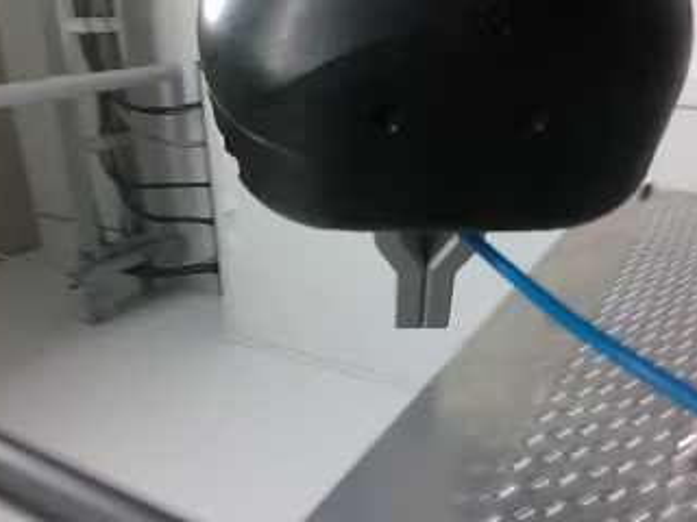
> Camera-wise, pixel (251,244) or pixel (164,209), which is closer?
pixel (251,244)
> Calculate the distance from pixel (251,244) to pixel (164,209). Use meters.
0.51
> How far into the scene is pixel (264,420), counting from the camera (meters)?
1.47
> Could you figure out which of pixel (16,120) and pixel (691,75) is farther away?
pixel (16,120)
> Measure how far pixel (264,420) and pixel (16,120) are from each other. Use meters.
1.55
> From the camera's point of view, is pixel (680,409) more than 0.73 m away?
no
